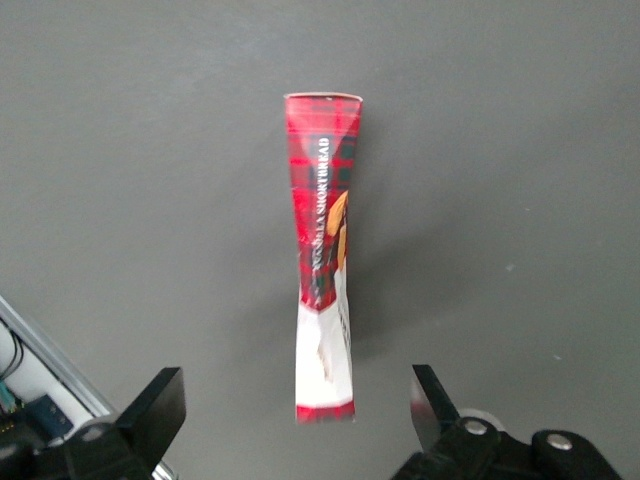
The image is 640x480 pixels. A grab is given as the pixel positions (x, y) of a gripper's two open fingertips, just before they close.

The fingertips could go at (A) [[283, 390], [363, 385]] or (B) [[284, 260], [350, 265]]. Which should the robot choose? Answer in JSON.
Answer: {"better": "B", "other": "off_balance"}

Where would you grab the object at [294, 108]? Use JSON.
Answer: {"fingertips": [[283, 264], [352, 263]]}

